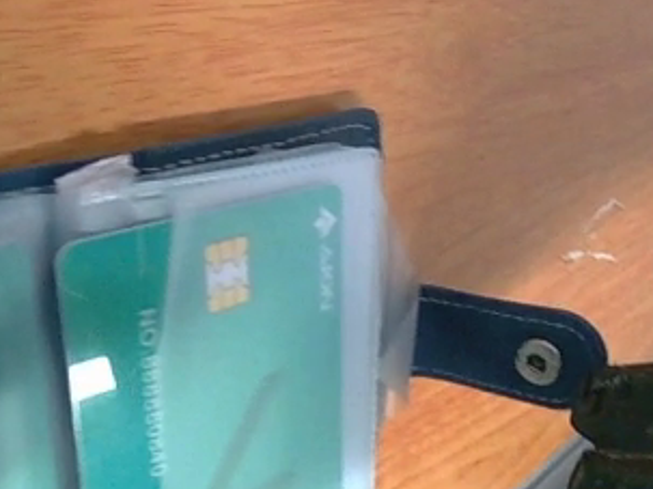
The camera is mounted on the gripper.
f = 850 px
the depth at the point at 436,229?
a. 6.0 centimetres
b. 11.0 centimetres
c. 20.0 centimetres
c
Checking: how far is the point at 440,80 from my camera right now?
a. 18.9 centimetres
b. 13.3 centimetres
a
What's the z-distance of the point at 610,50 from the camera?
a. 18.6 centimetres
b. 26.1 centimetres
b
